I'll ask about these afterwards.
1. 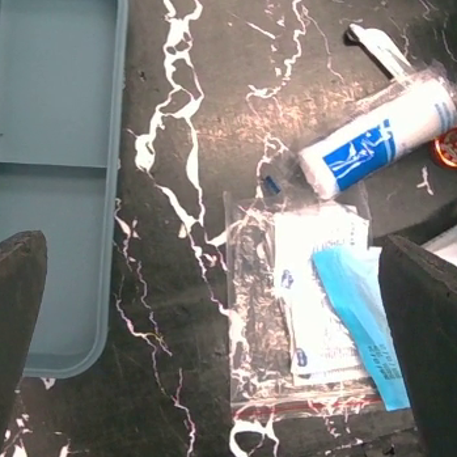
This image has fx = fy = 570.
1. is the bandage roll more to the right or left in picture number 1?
right
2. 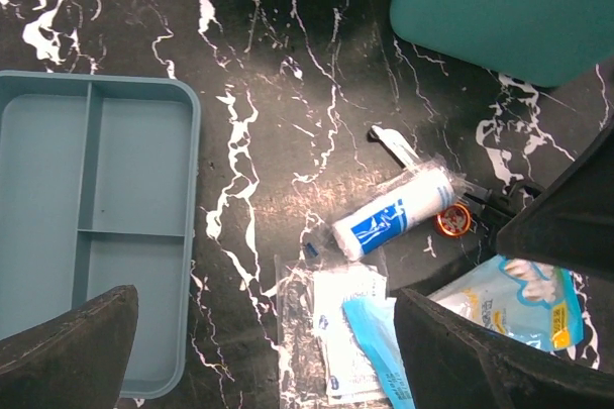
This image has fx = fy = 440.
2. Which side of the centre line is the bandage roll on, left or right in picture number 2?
right
